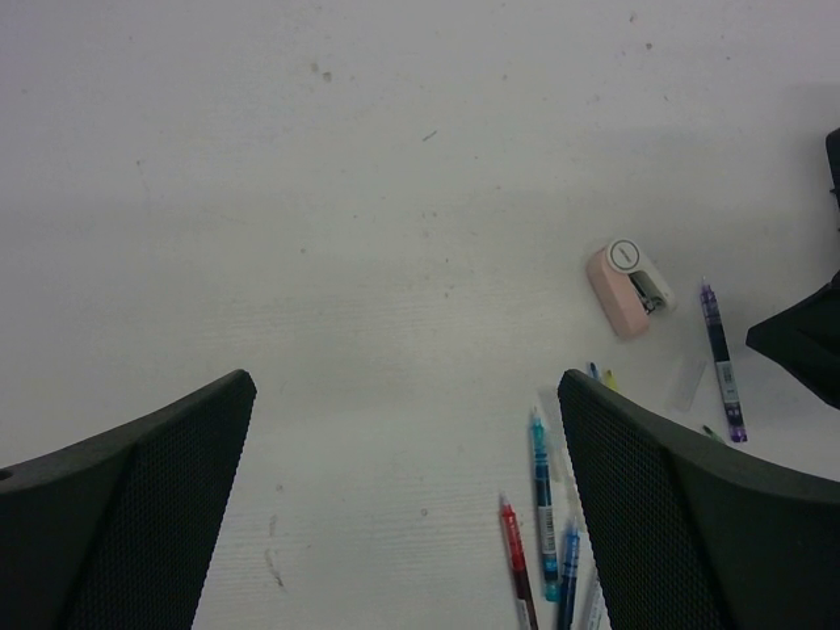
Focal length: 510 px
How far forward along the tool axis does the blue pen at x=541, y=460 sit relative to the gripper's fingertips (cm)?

Approximately 7.5 centimetres.

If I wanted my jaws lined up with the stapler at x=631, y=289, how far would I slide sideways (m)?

0.148 metres right.

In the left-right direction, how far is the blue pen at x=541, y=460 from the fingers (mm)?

84 millimetres right.

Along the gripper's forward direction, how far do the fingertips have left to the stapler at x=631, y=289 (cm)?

Approximately 16.5 centimetres.

